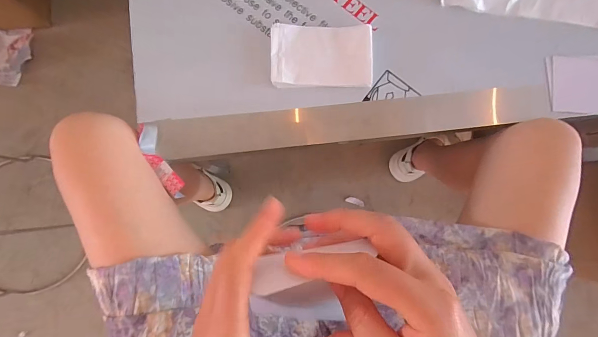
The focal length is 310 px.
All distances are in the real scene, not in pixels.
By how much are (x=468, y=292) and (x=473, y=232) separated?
0.072m

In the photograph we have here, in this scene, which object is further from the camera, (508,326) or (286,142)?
(286,142)

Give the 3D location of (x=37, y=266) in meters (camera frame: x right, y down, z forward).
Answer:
(-0.686, 0.256, 0.825)

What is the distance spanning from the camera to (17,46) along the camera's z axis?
838 millimetres

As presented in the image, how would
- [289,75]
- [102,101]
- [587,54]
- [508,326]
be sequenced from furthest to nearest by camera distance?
[102,101], [587,54], [289,75], [508,326]

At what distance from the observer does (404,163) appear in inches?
32.84

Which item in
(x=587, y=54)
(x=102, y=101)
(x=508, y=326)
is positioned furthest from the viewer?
(x=102, y=101)

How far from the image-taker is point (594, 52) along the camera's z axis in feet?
1.505

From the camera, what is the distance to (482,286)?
1.061 feet

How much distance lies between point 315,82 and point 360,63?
66 millimetres

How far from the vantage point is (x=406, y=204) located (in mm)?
892

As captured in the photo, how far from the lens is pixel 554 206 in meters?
0.367

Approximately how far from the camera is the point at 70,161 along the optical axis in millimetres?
336

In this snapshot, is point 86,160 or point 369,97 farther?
point 369,97

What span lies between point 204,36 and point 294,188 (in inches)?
21.41

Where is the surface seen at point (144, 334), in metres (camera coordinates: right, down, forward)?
(-0.143, 0.154, 0.292)

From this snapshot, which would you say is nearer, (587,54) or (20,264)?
(587,54)

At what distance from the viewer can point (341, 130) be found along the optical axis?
42.7 cm

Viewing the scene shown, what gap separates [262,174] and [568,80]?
670 mm

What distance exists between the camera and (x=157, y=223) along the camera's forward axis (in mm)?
344

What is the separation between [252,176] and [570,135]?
0.679 meters

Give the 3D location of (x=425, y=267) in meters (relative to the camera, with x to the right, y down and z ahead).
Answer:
(0.073, 0.057, 0.183)

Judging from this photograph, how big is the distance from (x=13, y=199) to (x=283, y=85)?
2.778 feet
